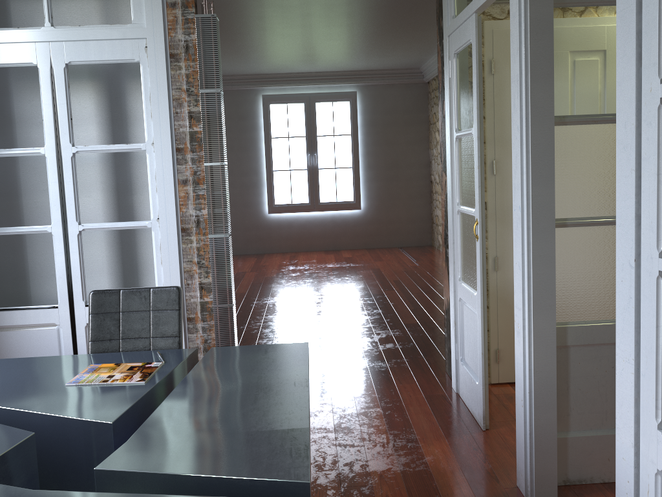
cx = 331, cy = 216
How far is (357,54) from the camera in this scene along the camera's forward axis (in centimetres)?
812

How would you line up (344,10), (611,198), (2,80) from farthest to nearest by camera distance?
(344,10) > (2,80) > (611,198)

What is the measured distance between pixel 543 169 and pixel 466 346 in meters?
1.43

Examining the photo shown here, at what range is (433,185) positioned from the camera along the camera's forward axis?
31.6ft

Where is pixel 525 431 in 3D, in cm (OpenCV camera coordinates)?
(82, 91, 242)

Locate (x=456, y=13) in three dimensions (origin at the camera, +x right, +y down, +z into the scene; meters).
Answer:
(0.72, -1.16, 3.28)

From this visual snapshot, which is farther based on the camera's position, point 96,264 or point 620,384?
point 96,264

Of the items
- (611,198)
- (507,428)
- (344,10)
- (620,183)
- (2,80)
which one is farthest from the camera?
(344,10)

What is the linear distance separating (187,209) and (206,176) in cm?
22

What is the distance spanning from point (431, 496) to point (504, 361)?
1.39 meters

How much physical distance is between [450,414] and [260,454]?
6.47 ft

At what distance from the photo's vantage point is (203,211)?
10.5ft

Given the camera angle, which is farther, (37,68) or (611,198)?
(37,68)

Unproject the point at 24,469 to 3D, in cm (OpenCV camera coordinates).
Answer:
(-93, 77, 174)

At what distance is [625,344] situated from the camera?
63.0 inches

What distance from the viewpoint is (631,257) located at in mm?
1552

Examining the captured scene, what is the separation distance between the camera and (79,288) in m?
3.21

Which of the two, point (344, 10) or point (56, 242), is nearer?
point (56, 242)

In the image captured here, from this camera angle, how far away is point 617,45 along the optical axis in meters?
1.57

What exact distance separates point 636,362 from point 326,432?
1.95 metres

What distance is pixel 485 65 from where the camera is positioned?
138 inches

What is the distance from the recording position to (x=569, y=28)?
237 cm

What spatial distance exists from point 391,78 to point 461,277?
6.74 metres
